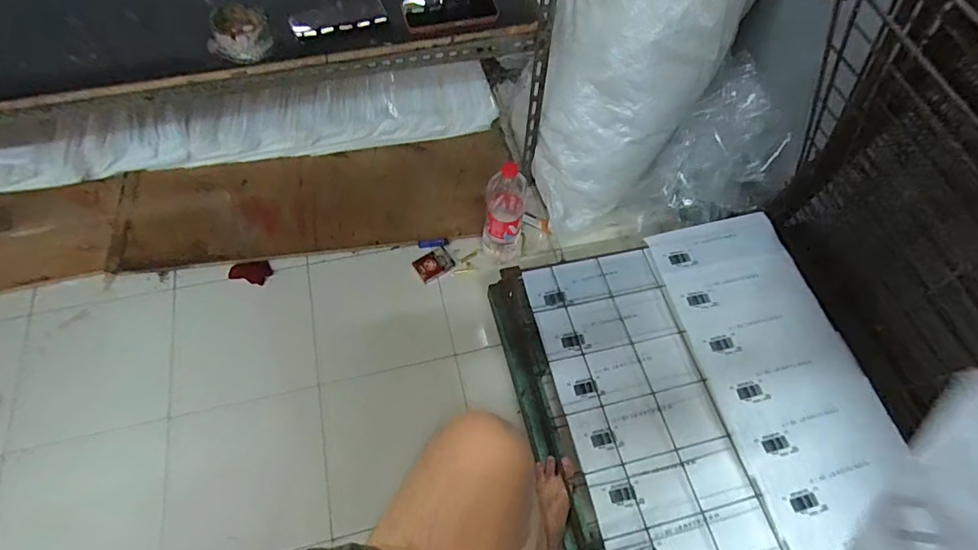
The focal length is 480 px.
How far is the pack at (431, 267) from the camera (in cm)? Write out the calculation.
Edge pixels: (417, 274), (450, 255)
Physical size ~ 9.2 cm
Size in pixels = sqrt((450 - 417)**2 + (274 - 255)**2) = 38 px
Depth = focal length * physical size / size in pixels = 480 * 9.2 / 38 = 116.2 cm
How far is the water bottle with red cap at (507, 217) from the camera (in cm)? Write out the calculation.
Edge pixels: (508, 160), (500, 262)
Physical size ~ 22.3 cm
Size in pixels = sqrt((508 - 500)**2 + (262 - 160)**2) = 102 px
Depth = focal length * physical size / size in pixels = 480 * 22.3 / 102 = 104.9 cm
